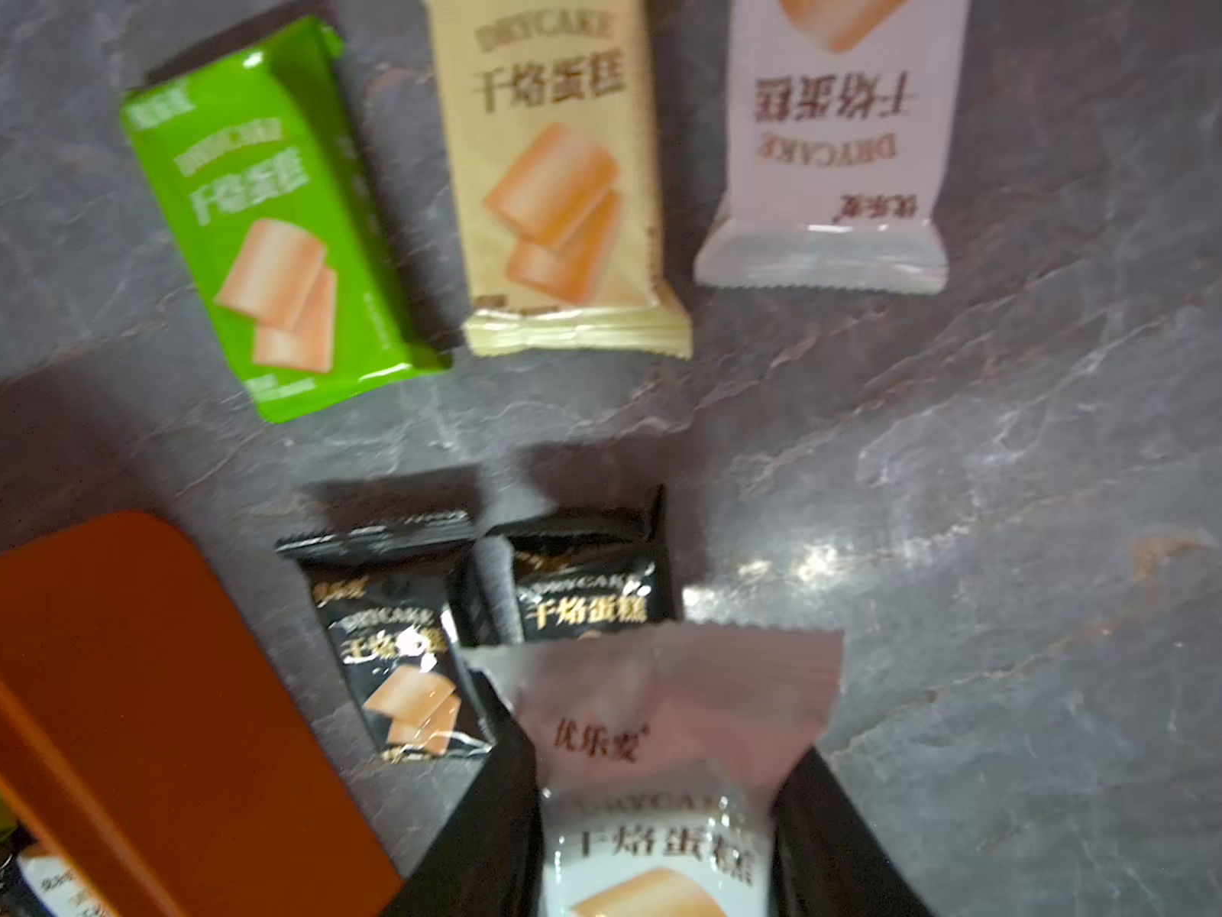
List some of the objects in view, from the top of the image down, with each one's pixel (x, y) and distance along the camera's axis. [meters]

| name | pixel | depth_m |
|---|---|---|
| yellow snack packet | [548, 112] | 0.104 |
| green snack packet | [249, 157] | 0.112 |
| black snack packet | [576, 573] | 0.130 |
| black snack packet | [387, 598] | 0.142 |

